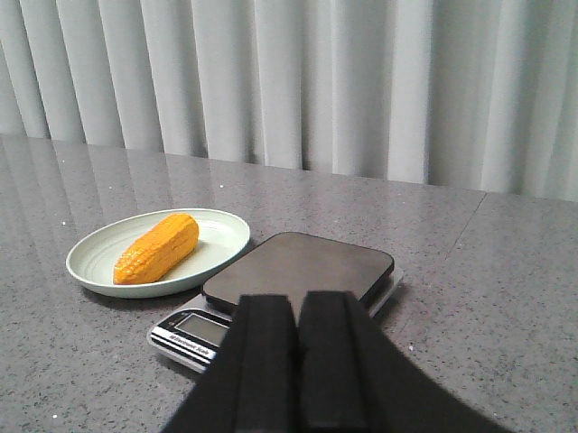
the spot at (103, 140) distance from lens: 1.11m
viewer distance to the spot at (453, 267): 0.48m
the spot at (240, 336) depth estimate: 0.09m
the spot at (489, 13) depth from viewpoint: 0.64m
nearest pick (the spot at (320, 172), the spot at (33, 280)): the spot at (33, 280)
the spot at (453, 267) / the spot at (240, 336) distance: 0.43m
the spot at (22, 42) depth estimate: 1.14m
